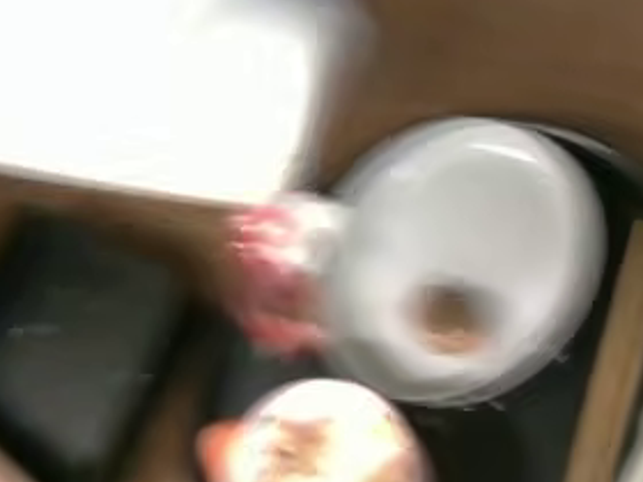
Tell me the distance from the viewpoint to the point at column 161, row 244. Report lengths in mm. The distance from the camera to the point at column 161, row 244 is 661 millimetres.
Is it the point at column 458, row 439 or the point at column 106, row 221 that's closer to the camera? Measured from the camera, the closer of the point at column 458, row 439 and the point at column 106, row 221 is the point at column 458, row 439.
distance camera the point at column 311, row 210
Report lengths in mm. The range from the camera to the point at column 311, row 210 is 527 millimetres.
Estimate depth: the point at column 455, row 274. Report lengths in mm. The point at column 455, row 274 sits 467 millimetres from the camera.
